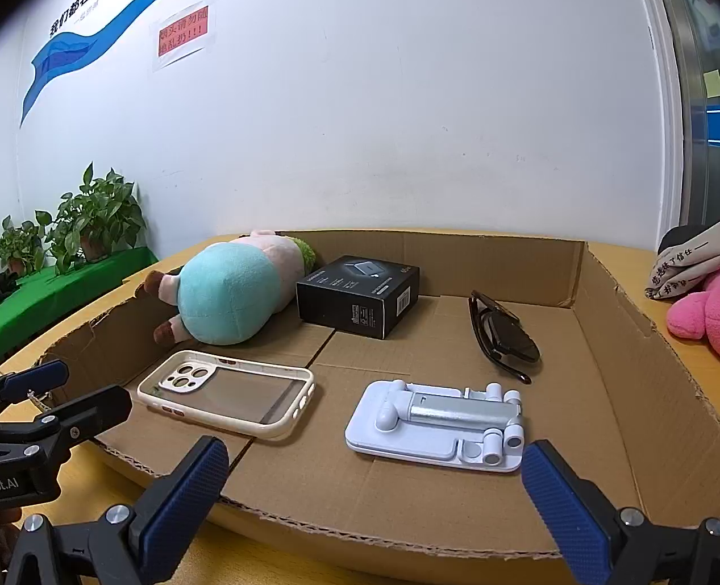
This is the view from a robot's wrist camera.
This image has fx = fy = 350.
Question: So how far away from us is pixel 321,575 in this picture? Give it in inches. Round it.
Answer: 5

Question: How do pixel 582,113 and pixel 211,110 compare, which is closer to the camera?
Answer: pixel 582,113

Question: What's the distance to pixel 239,240 from the camera position? Give it in inches. Round it.
Answer: 15

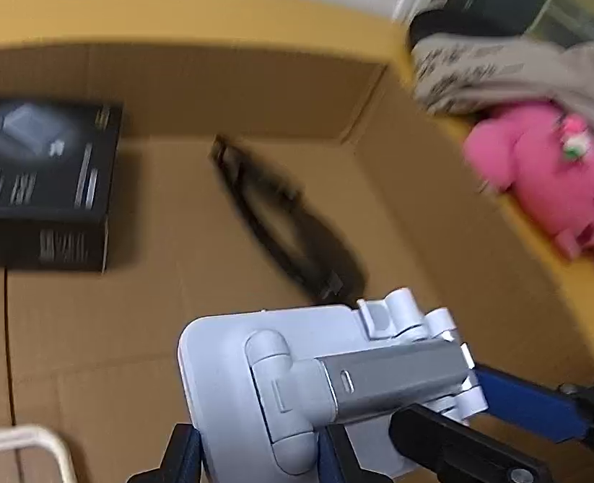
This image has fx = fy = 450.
Question: So how far away from us is pixel 509,454 in this picture? Give it in inches. Round it.
Answer: 4

Question: How do pixel 57,378 and pixel 110,250 compare, which is closer to the camera?
Answer: pixel 57,378

Question: What's the distance to pixel 243,88 from the camera position? Give it in inches. Round it.
Answer: 12

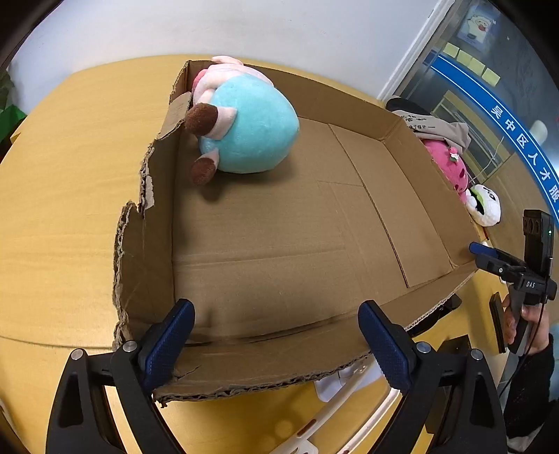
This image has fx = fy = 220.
Question: So how far away from us is pixel 106,345 in this picture? Give it in inches. Round it.
Answer: 4

Question: How do pixel 174,194 and pixel 408,173 compare, which is closer to the camera?
Answer: pixel 174,194

Question: What's the distance to pixel 276,276 from the camera position? Give it in inches. Round it.
Answer: 7

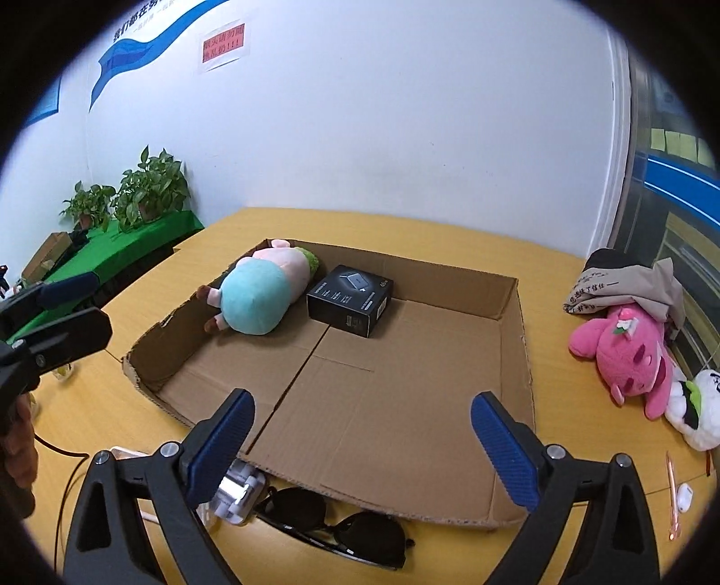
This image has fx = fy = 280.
Question: So how far away from us is pixel 339,180 in this picture? Give it in inches. Round it.
Answer: 34

Question: How do pixel 157,387 and pixel 436,138 compare, which is closer to the camera?
Answer: pixel 157,387

Question: What's the distance to pixel 445,439 from the camera position? Give it in inches. Round it.
Answer: 11

